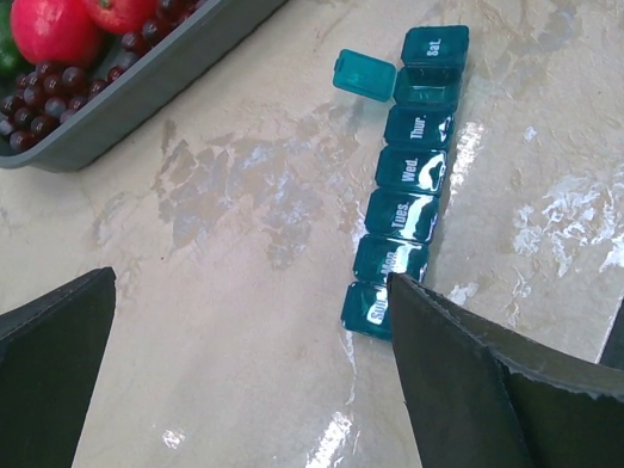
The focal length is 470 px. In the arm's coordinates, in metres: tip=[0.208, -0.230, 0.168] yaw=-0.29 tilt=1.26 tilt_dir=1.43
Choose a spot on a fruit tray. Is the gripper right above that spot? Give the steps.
Fruit tray: at (197, 62)
Spot straight below the gripper: (356, 328)
Gap right in the picture ≈ -0.114 m
Gap up in the picture ≈ 0.213 m
Picture right, in the arm's axes = (cos(yaw), sin(yaw)) = (cos(-0.29), sin(-0.29)) = (0.958, -0.286)
Picture up, in the arm's axes = (-sin(yaw), cos(yaw)) = (0.286, 0.958)
Move = gap right * picture right + gap up * picture up = -0.114 * (0.958, -0.286) + 0.213 * (0.286, 0.958) = (-0.048, 0.237) m
New position = tip + move = (0.208, -0.230) + (-0.048, 0.237) = (0.160, 0.007) m
Distance to move = sqrt((-0.048)^2 + 0.237^2) = 0.242 m
Lined up (within 0.02 m)? 0.242 >= 0.02, so no
